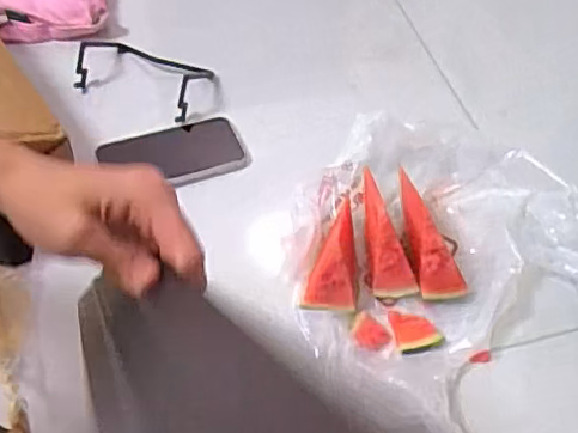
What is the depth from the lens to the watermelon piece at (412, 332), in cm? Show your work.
Edge pixels: (391, 336), (444, 336)
Actual size across the line of sight ~ 5.1 cm
Apparent size = 444 - 391 = 53 px
Focal length ~ 680 px
Depth = focal length * actual size / apparent size = 680 * 5.1 / 53 = 65.4 cm
